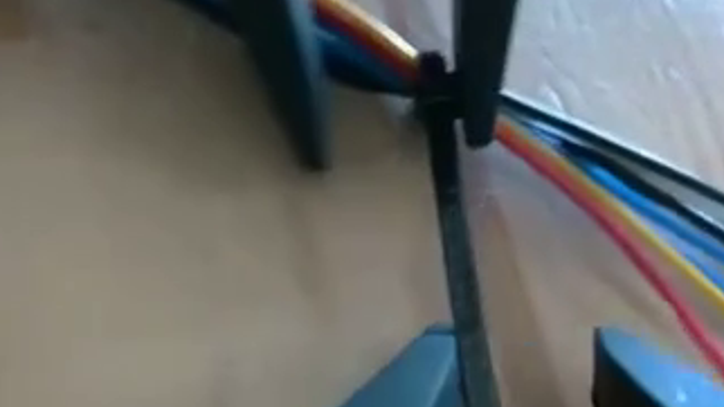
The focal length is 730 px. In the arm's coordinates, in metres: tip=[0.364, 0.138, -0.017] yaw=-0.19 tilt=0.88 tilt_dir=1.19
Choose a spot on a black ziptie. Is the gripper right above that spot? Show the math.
Black ziptie: pixel (459, 261)
Where the gripper would land: (524, 373)
Gap right in the picture: about -0.011 m
Gap up in the picture: about 0.018 m
Picture right, in the arm's axes = (cos(yaw), sin(yaw)) = (cos(-0.19), sin(-0.19)) = (0.982, -0.189)
Picture up, in the arm's axes = (-sin(yaw), cos(yaw)) = (0.189, 0.982)
Move = gap right * picture right + gap up * picture up = -0.011 * (0.982, -0.189) + 0.018 * (0.189, 0.982) = (-0.007, 0.020) m
New position = tip + move = (0.364, 0.138) + (-0.007, 0.020) = (0.357, 0.158) m
Length of the move = sqrt((-0.007)^2 + 0.020^2) = 0.021 m
Lined up (within 0.02 m)? 0.021 >= 0.02, so no
